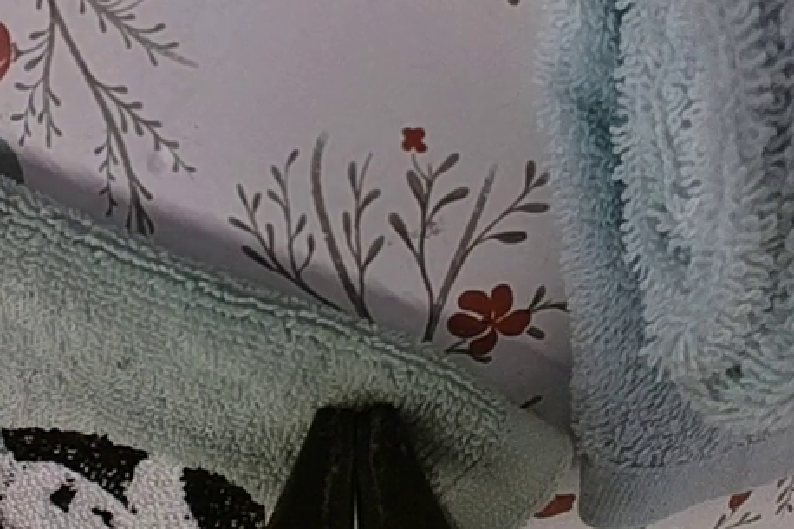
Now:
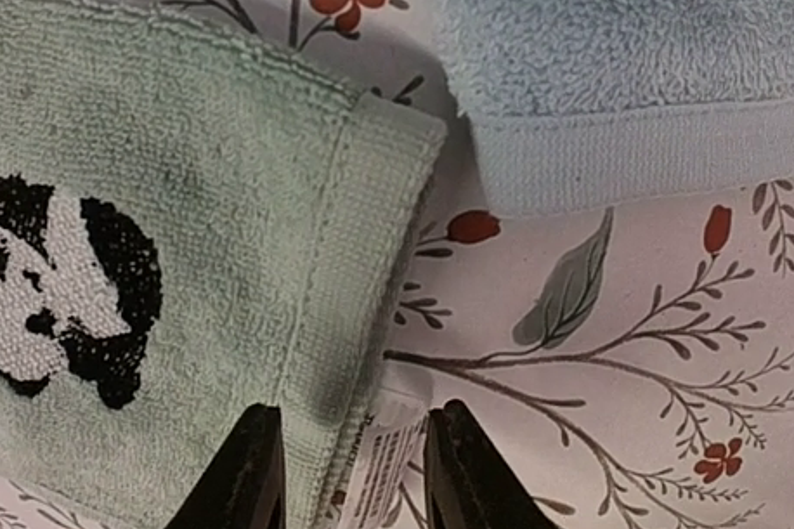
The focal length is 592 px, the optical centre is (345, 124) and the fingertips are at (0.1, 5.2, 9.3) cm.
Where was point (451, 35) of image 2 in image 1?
[592, 390]
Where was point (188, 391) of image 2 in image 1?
out of view
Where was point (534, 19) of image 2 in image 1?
[676, 401]
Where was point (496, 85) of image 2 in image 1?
[625, 445]
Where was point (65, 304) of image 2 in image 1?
out of view
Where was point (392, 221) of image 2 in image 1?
out of view
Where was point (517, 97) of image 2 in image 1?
[641, 454]
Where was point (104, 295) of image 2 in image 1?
out of view
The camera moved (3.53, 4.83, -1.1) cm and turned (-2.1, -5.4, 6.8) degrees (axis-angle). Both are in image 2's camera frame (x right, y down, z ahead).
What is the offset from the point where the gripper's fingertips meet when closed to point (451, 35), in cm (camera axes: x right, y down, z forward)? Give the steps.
Same point in image 1: (592, 390)
Lens distortion: too large to triangulate
Depth ≈ 8.8 cm
Right of the camera = (x − centre x) × depth / focal length = (451 − 345) × 8.8 / 592 = 1.6 cm
Down from the camera = (y − centre y) × depth / focal length = (35 − 124) × 8.8 / 592 = -1.3 cm
Offset = (right, down, depth) − fingertips = (1.6, -1.3, 8.8) − (0.1, 5.2, 9.3) = (1.5, -6.5, -0.5) cm
Between the fingers? no
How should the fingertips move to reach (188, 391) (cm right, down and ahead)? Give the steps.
Same point in image 1: out of view, so can't triangulate
Depth ≈ 11.0 cm
Right of the camera ≈ -3.2 cm
Down from the camera ≈ 5.5 cm
Offset = (right, down, depth) − fingertips = (-3.2, 5.5, 11.0) − (0.1, 5.2, 9.3) = (-3.3, 0.3, 1.7) cm
Between the fingers? maybe
